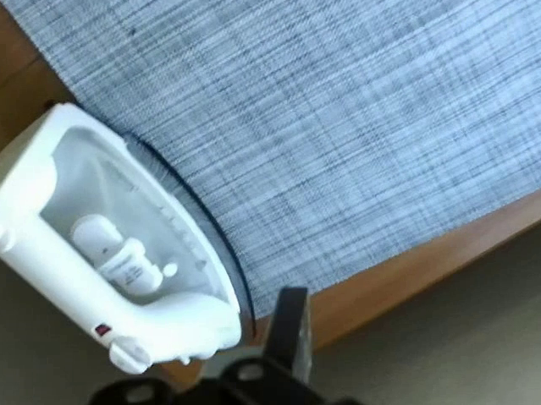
The spot at column 180, row 181 appears at a camera distance of 525 millimetres.
The z-distance from the camera to the iron located at column 123, row 263 is 483 millimetres.
Between the spot at column 22, row 268 and the spot at column 135, row 204, the one lying at greater depth is the spot at column 135, row 204.
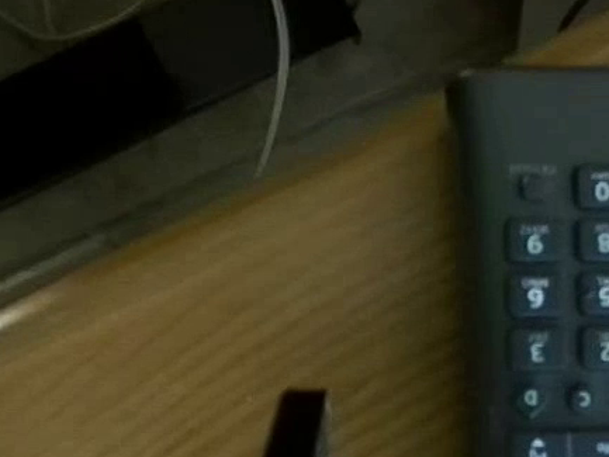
The spot at column 253, row 222 appears at a camera distance of 212 millimetres.
The z-distance from the camera to the remote located at column 595, row 363 is 183 millimetres.
Between the spot at column 494, row 194 and the spot at column 262, row 6, the one lying at greater depth is the spot at column 262, row 6.
